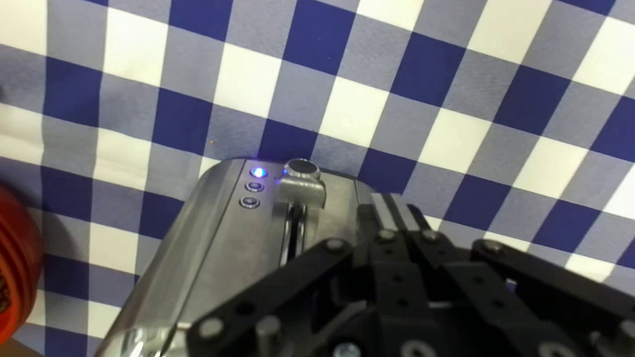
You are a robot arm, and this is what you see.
Q: What's the depth of the round dial at column 302, row 166 in this frame? Tell me briefly.
A: I'd estimate 9.2 inches.
Q: Distance of point column 36, row 316 relative to the round dial at column 302, row 166? Tell me briefly.
A: That's roughly 12.2 inches.
Q: what depth is point column 312, row 219 at
Tell me briefly.
A: Approximately 8.1 inches.
Q: In this picture, how far from the camera is the toaster switch at column 302, row 193? Tell me briefly.
A: The depth is 8.4 inches.
Q: need distance point column 170, row 114 to the toaster switch at column 302, row 193
Tell me briefly.
A: That's roughly 4.9 inches.
Q: Measure the straight-line distance from point column 447, row 169 to point column 574, row 236. Tell me briefly.
A: Estimated: 5.1 inches.
